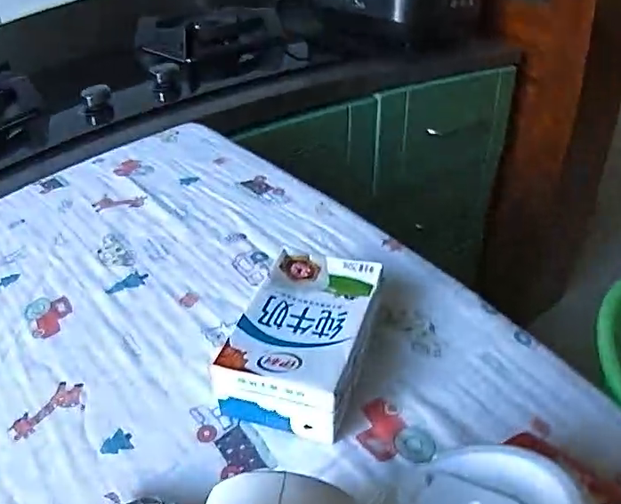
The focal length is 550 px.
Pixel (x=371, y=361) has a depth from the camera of 315 mm.
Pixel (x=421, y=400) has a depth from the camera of 290 mm.
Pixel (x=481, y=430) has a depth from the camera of 274 mm.
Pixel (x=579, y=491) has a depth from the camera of 156 mm.
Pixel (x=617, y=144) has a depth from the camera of 2595 mm.
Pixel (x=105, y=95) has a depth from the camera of 698 mm.
